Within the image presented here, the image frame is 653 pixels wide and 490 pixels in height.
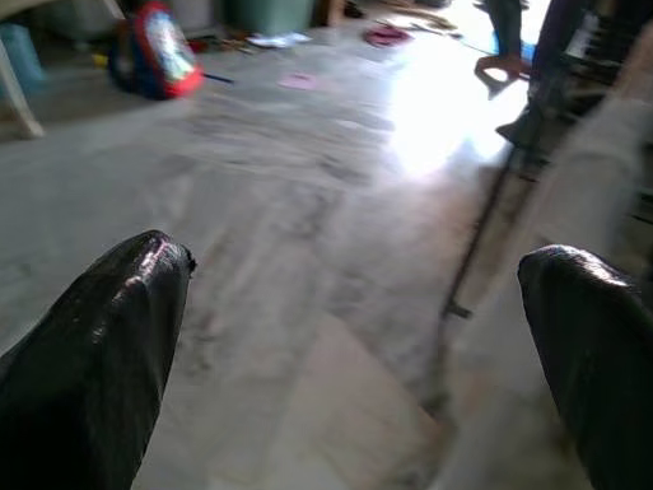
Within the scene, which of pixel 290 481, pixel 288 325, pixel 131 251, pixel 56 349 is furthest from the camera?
pixel 288 325

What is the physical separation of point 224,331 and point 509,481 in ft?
1.938

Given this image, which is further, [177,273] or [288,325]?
[288,325]

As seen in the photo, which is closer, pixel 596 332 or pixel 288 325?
pixel 596 332

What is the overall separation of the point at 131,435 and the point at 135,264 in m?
0.026

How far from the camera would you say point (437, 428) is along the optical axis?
94.6cm

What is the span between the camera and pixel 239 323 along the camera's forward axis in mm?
1067

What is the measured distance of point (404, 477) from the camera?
2.879 feet

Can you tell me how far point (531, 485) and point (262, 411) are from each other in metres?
0.481

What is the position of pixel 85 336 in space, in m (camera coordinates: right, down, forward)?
(-0.030, 0.012, 0.064)

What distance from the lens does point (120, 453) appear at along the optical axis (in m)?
0.070

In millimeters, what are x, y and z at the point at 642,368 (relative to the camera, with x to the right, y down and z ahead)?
(42, 16, 69)

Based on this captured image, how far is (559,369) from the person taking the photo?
0.089 metres

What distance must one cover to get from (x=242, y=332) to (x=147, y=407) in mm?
993

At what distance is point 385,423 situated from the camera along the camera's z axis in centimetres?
94.2

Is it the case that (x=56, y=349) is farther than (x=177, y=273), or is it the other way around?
(x=177, y=273)

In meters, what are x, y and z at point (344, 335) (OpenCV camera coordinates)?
(0.036, 0.188, 1.079)

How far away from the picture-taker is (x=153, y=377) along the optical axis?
0.082m

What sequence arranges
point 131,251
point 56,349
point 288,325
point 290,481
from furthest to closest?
1. point 288,325
2. point 290,481
3. point 131,251
4. point 56,349

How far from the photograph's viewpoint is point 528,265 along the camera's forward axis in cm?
10.2

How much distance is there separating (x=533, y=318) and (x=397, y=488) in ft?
2.832

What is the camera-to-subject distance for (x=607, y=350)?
7.5cm

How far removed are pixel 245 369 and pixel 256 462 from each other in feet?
0.587
